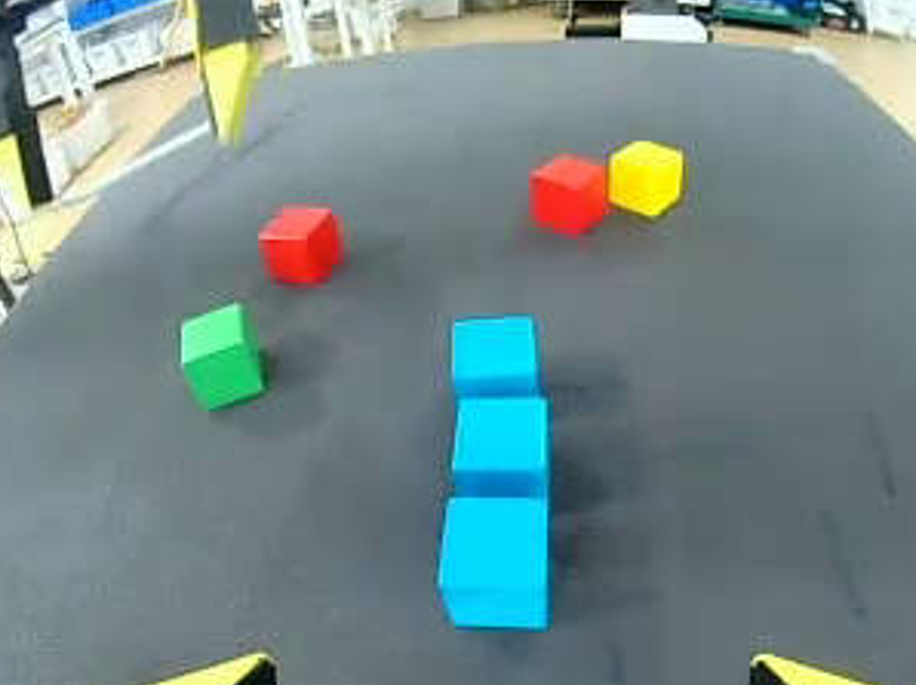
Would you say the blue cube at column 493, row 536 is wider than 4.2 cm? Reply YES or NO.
NO

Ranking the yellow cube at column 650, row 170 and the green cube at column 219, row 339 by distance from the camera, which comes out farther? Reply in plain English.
The yellow cube is further.

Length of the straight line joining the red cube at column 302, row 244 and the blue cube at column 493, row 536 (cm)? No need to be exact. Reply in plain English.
Around 20 cm, point to point.

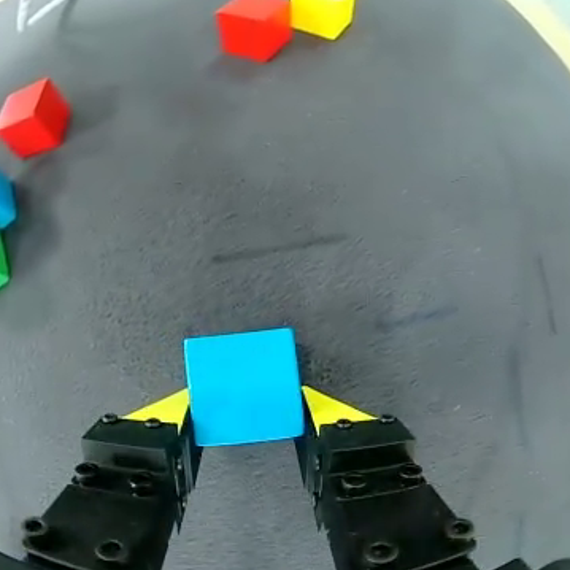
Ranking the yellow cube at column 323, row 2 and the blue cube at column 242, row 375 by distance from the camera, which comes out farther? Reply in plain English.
The yellow cube is further.

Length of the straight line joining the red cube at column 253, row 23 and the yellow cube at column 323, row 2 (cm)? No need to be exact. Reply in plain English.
Around 5 cm, point to point.

